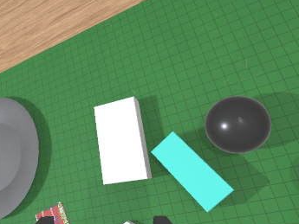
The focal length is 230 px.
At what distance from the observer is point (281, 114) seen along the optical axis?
301mm

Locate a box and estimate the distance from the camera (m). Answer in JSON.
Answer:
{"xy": [191, 171], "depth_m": 0.267}

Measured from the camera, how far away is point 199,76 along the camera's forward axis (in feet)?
1.09

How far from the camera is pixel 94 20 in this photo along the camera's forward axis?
4.068ft

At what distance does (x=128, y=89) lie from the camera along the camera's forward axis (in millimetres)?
350

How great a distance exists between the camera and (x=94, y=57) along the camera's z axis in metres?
0.38

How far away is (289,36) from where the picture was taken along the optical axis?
0.32 metres

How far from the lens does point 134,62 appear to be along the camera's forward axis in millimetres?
359

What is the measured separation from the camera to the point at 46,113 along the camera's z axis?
0.37 metres

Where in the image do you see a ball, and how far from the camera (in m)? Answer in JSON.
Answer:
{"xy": [238, 124], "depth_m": 0.246}
